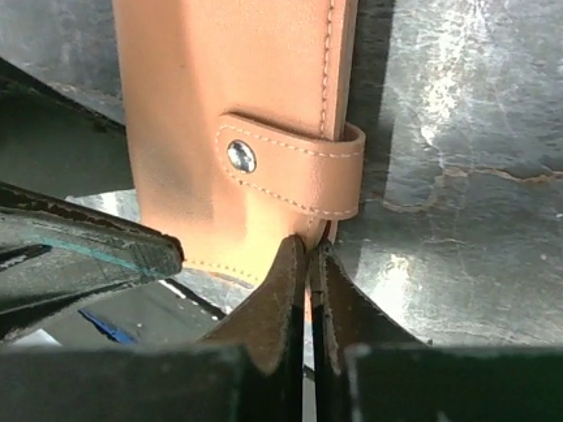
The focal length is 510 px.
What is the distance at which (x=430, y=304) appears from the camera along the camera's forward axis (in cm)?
14.5

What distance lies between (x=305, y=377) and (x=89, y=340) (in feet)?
0.84

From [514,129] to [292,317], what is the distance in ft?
0.21

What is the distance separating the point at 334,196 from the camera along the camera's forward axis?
12.9 centimetres

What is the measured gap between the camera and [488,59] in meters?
0.11

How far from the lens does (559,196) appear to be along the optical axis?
4.29 inches

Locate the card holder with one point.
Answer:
(226, 99)

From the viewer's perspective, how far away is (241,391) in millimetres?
36

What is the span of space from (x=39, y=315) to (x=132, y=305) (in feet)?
0.38

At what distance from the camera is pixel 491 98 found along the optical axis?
0.358ft

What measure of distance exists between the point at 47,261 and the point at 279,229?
0.203ft

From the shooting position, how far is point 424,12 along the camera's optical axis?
11.0cm

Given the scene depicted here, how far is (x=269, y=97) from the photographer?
12.7 centimetres

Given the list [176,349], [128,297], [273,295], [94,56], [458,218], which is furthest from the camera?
[128,297]

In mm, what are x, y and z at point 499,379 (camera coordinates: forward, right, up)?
(32, 14, -11)

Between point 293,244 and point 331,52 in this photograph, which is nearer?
point 331,52

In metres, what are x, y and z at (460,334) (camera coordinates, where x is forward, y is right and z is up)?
(0.143, 0.051, -0.035)

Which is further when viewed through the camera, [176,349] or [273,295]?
[273,295]
